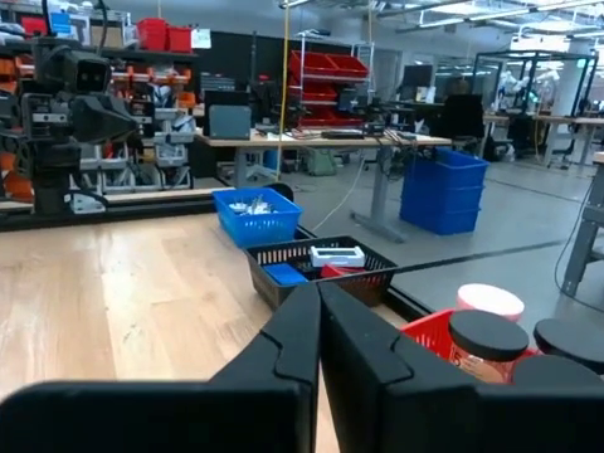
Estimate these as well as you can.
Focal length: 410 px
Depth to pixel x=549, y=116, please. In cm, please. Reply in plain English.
Depth: 494cm.

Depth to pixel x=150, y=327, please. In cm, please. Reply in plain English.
Depth: 41cm.

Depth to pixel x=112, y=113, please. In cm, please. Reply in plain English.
Depth: 51cm.

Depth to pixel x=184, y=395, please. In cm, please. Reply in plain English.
Depth: 3cm.

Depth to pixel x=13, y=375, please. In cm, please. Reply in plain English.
Depth: 33cm.

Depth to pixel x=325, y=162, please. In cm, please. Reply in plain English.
Depth: 502cm.

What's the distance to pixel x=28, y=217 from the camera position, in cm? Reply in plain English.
I'd estimate 64cm.

